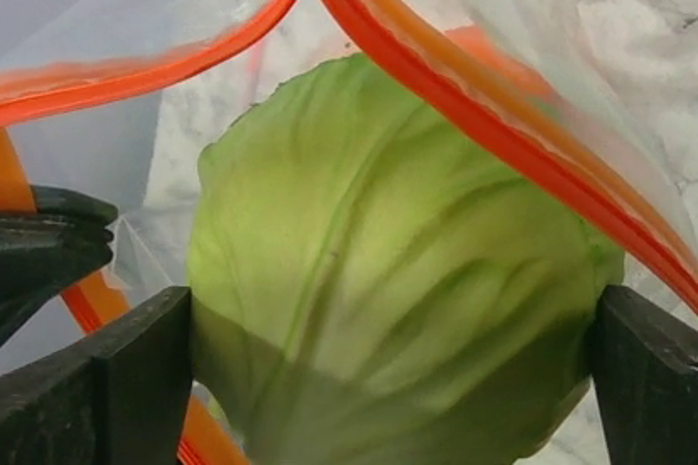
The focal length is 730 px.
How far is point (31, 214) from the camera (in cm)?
14.6
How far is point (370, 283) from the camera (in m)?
0.12
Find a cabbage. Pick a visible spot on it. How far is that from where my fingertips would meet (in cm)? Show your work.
Where the fingertips would meet: pixel (396, 301), depth ≈ 14.9 cm
Cabbage: pixel (397, 273), depth ≈ 12.0 cm
Forward = object depth - fingertip depth = 12.0 - 14.9 = -2.9 cm
Right of the fingertips ≈ 0.1 cm
Down from the fingertips ≈ -0.8 cm
Total distance = √(forward² + right² + down²) = √((-2.9)² + 0.1² + (-0.8)²) = 3.0 cm
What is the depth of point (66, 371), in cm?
9.5
